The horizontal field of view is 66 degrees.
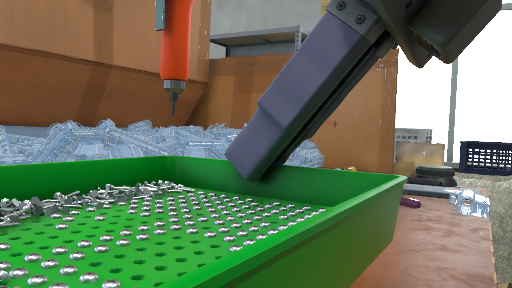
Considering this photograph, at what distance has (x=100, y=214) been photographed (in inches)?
6.76

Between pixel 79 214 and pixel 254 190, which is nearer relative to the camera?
pixel 79 214

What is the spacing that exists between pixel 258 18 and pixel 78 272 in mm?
4059

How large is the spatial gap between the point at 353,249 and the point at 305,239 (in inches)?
1.75

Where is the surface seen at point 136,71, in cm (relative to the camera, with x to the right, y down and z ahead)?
(-27.5, -16.7, 90.6)

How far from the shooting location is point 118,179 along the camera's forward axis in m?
0.225

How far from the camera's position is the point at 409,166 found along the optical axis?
88.4 centimetres

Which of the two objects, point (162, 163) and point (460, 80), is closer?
point (162, 163)

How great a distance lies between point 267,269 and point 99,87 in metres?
0.864

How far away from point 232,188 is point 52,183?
0.096 metres

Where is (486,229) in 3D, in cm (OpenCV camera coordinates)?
(26.6, 9.9, 45.5)

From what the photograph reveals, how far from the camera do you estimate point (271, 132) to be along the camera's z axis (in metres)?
0.212

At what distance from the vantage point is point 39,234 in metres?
0.140

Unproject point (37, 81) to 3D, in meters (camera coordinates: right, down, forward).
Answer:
(-0.408, -0.117, 0.736)

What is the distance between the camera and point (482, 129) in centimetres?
299.7

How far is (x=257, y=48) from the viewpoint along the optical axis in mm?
3964

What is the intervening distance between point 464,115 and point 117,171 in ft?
10.851

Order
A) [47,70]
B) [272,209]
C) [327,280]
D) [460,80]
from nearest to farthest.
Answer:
[327,280] → [272,209] → [47,70] → [460,80]

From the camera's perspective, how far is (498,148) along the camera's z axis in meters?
2.322

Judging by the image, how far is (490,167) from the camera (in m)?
2.347

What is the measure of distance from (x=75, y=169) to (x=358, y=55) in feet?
0.510

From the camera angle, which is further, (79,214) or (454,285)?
(454,285)

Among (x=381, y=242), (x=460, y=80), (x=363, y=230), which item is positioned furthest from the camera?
(x=460, y=80)
